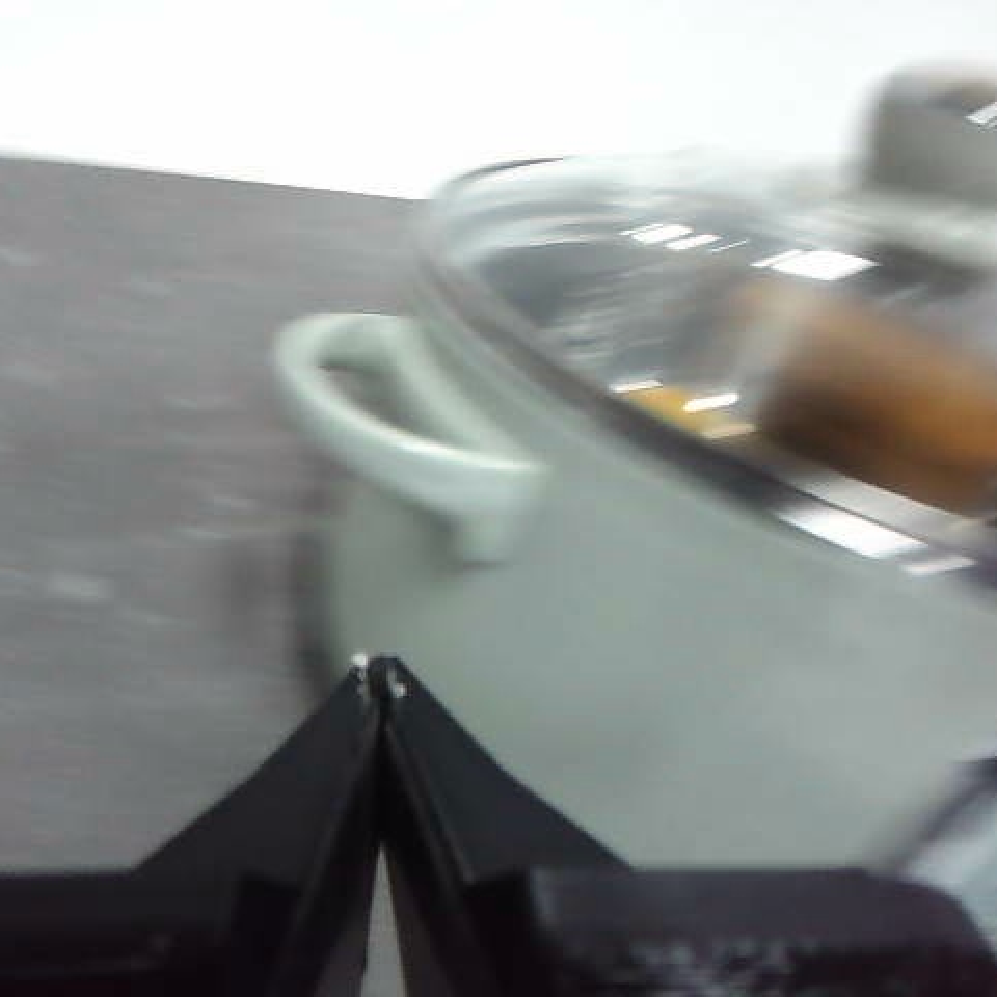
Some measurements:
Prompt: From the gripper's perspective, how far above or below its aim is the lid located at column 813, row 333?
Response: up 22mm

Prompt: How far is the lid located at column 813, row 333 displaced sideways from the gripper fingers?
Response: right 123mm

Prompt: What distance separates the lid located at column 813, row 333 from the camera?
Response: 268mm

